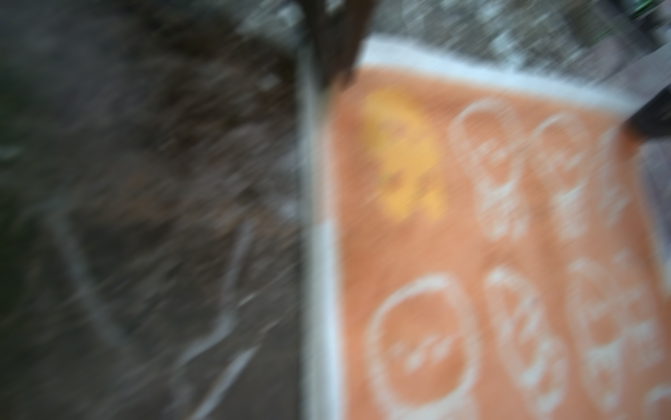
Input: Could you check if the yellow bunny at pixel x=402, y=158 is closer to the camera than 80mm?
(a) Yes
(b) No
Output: (b) No
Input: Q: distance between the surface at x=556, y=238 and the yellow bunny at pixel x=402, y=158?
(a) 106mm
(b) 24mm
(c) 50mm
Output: (a) 106mm
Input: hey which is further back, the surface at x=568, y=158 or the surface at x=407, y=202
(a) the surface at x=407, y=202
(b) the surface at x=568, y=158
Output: (b) the surface at x=568, y=158
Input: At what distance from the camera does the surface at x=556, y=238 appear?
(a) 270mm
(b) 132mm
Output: (b) 132mm
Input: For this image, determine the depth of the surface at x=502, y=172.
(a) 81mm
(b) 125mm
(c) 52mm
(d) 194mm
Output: (b) 125mm
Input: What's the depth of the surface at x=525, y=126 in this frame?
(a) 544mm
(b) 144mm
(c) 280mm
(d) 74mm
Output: (b) 144mm
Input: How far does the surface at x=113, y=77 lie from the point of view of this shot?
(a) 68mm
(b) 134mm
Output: (a) 68mm
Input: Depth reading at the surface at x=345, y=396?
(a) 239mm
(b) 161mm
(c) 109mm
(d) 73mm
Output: (d) 73mm
